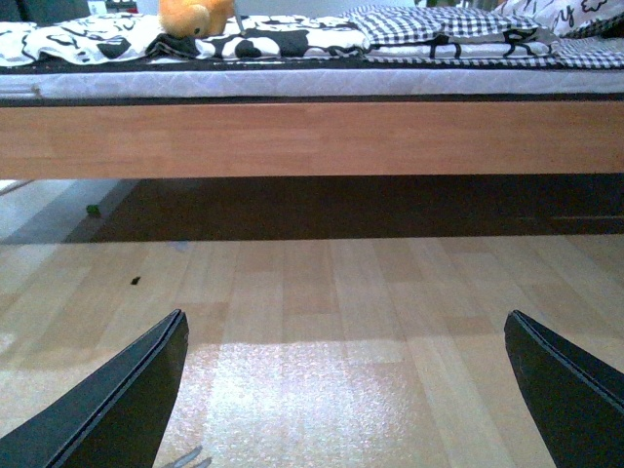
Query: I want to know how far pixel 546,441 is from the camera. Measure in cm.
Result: Somewhere near 8.7 cm.
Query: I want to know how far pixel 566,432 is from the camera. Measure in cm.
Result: Somewhere near 8.1 cm.
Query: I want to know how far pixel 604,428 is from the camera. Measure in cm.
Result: Somewhere near 7.2 cm.
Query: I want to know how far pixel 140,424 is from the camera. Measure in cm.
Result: Somewhere near 7.9 cm.
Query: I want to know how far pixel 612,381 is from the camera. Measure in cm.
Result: Somewhere near 7.3 cm.
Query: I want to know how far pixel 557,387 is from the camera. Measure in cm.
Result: Somewhere near 8.2 cm.
